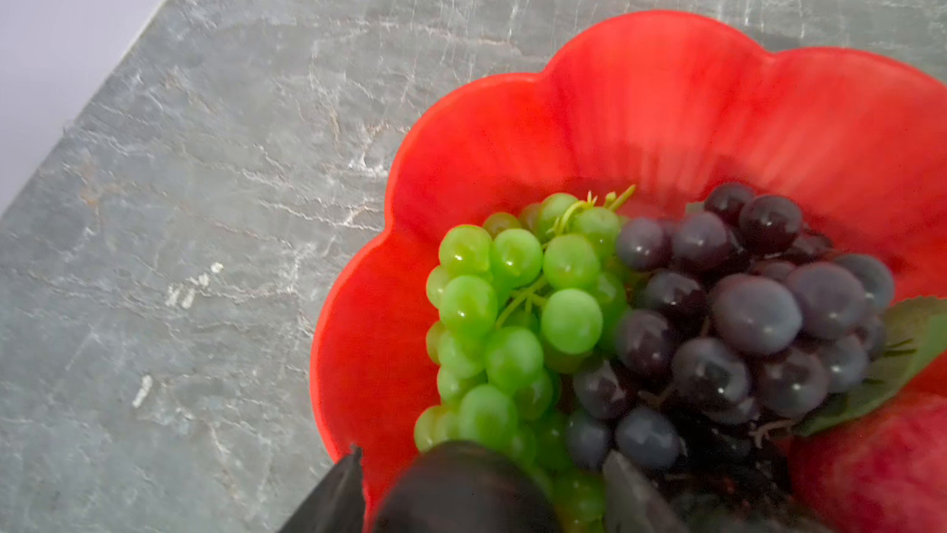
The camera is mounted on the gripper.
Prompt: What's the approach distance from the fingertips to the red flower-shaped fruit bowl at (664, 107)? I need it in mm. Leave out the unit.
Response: 123

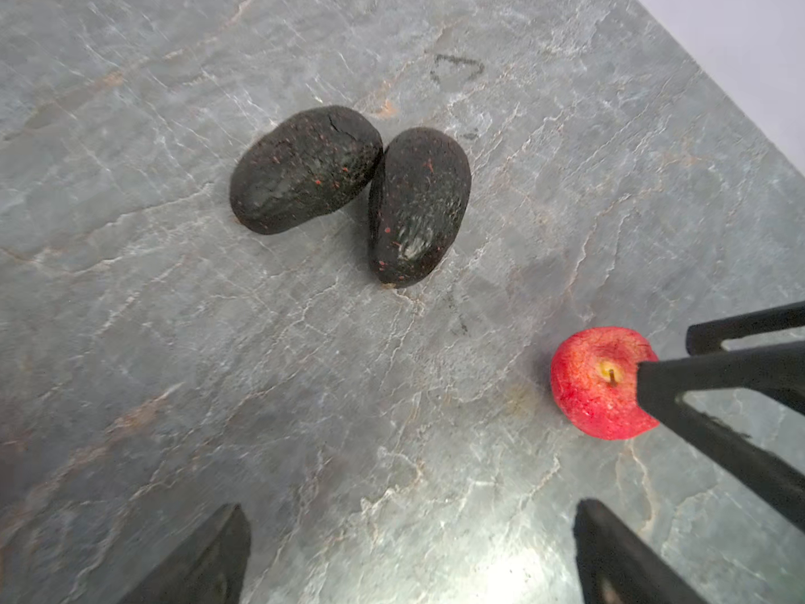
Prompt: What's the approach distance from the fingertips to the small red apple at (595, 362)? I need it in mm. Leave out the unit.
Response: 101

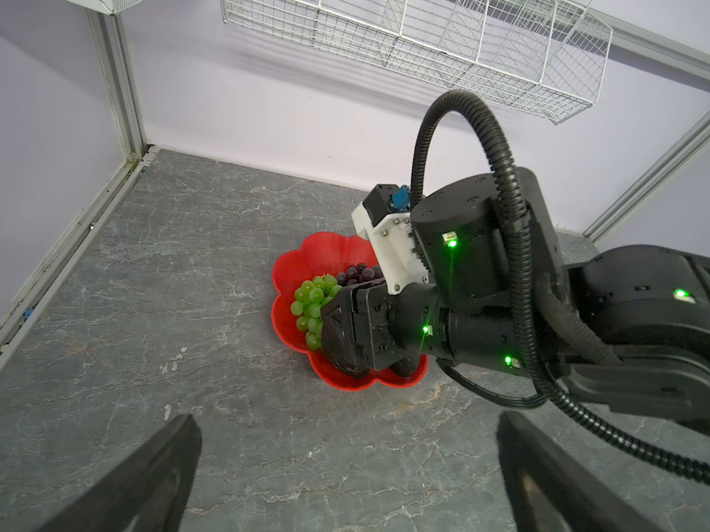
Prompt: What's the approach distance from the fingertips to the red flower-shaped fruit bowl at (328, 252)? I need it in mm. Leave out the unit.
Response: 391

